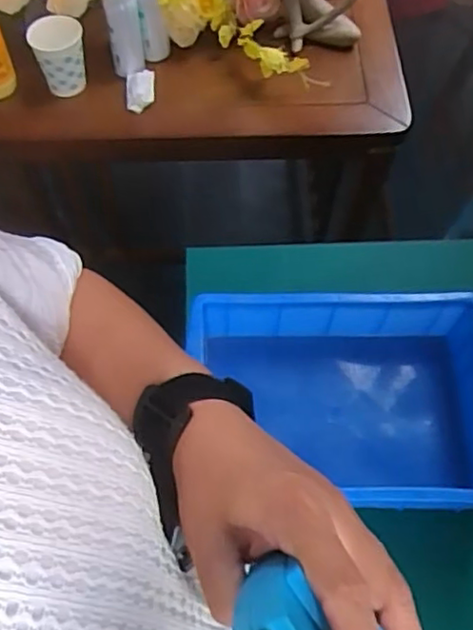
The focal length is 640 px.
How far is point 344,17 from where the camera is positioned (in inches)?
36.00

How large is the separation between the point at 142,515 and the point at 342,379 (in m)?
0.42

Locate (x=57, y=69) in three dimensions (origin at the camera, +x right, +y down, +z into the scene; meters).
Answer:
(-0.252, -0.345, 0.867)

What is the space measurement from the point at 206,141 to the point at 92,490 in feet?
2.26

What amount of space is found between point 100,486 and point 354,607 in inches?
4.25

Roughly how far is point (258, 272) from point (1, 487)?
1.827ft

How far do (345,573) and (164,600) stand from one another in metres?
0.09

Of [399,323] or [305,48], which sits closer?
[399,323]

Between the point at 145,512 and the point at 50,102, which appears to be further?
the point at 50,102

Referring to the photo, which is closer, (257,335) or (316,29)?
(257,335)

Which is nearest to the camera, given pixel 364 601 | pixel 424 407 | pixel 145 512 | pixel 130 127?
pixel 364 601

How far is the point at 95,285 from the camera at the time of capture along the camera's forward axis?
1.351ft

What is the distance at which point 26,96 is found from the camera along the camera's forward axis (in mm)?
955

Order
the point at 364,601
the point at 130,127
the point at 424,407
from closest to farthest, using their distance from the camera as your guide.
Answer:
the point at 364,601 < the point at 424,407 < the point at 130,127

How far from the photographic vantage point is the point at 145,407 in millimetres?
328

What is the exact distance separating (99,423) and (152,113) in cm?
70.7

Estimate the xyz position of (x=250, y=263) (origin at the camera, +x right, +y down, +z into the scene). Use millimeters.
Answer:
(16, -63, 760)

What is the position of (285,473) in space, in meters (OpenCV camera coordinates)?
(0.021, 0.068, 0.281)

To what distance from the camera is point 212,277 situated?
0.76 meters

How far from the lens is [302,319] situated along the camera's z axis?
2.181 feet

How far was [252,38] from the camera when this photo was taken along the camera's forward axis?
895mm

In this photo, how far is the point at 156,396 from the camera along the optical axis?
0.33 metres

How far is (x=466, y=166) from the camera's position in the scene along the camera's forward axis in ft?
4.41
